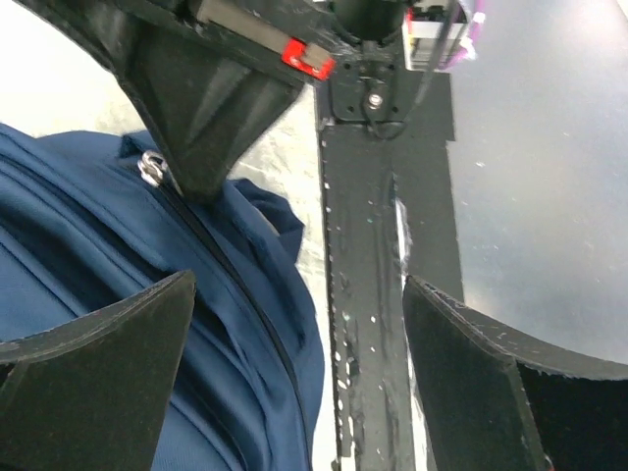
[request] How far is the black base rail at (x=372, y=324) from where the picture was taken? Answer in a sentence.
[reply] The range from the camera to the black base rail at (x=372, y=324) is 320 millimetres.
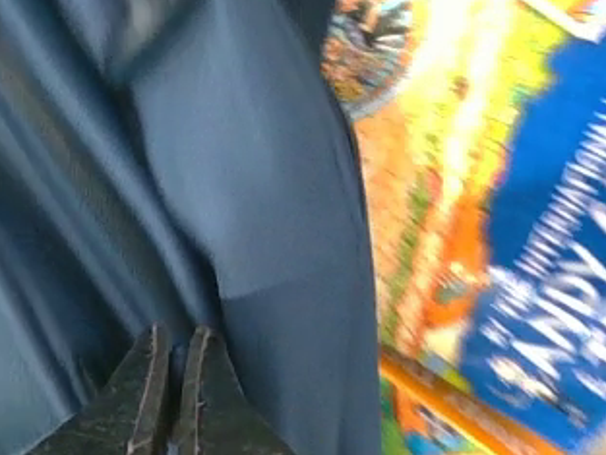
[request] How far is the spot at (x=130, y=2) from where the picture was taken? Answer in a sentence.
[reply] The range from the camera to the spot at (x=130, y=2) is 151 millimetres.
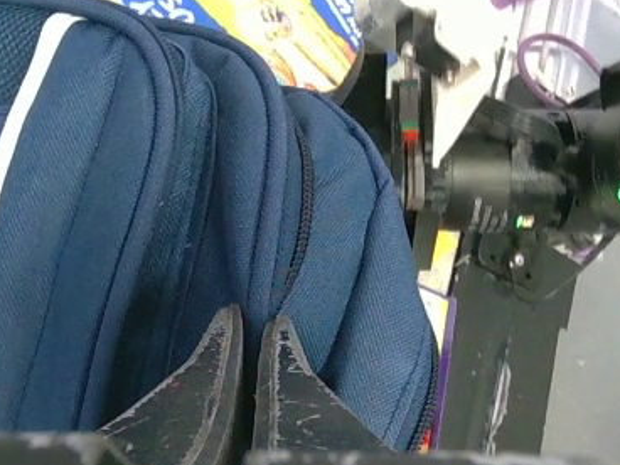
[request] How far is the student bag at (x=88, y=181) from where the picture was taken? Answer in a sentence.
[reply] The range from the camera to the student bag at (x=88, y=181) is 156 millimetres.
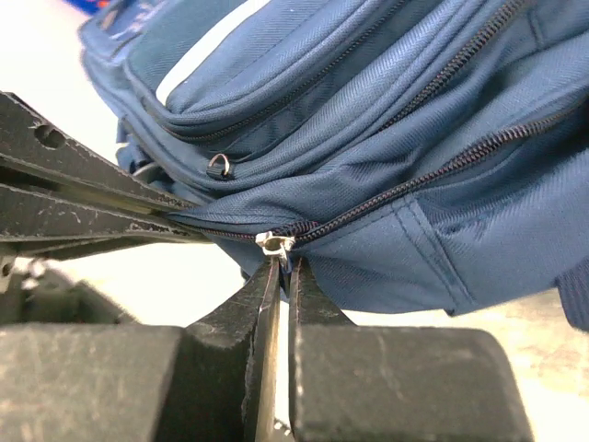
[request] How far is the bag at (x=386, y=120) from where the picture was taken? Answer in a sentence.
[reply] The range from the camera to the bag at (x=386, y=120) is 121 millimetres.
